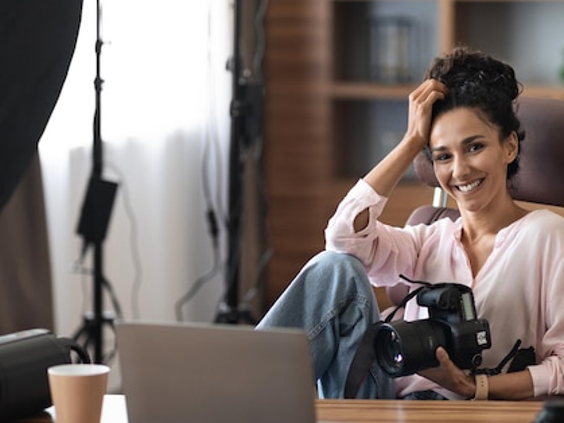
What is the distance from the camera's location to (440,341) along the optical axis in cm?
217

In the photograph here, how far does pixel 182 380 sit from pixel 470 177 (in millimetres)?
993

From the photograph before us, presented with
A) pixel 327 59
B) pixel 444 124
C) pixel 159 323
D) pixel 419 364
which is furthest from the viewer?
pixel 327 59

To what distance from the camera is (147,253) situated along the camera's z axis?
15.3ft

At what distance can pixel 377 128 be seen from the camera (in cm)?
598

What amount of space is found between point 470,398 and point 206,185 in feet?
9.48

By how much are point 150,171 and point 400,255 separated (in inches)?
81.7

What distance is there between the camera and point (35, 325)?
3799 millimetres

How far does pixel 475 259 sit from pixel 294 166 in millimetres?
3150

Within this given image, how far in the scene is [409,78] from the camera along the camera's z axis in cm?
573

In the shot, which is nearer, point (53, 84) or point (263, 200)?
point (53, 84)

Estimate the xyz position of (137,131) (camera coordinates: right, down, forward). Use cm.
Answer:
(-46, -26, 454)

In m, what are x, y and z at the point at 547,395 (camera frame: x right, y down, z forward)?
(0.44, 0.30, 2.30)

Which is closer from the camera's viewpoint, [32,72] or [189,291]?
[32,72]

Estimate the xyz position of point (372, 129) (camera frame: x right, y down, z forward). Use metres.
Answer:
(0.39, -0.35, 5.98)

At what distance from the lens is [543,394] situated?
2291 millimetres

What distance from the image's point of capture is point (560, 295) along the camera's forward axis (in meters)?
2.36

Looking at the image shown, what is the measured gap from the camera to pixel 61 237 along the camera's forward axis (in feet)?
13.6

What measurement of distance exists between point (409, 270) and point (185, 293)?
236 centimetres

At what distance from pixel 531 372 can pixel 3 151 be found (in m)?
1.28

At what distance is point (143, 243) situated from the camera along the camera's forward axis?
4.63 metres

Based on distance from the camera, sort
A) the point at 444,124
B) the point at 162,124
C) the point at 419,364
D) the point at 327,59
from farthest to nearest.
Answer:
the point at 327,59
the point at 162,124
the point at 444,124
the point at 419,364

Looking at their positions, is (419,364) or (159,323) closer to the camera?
(159,323)
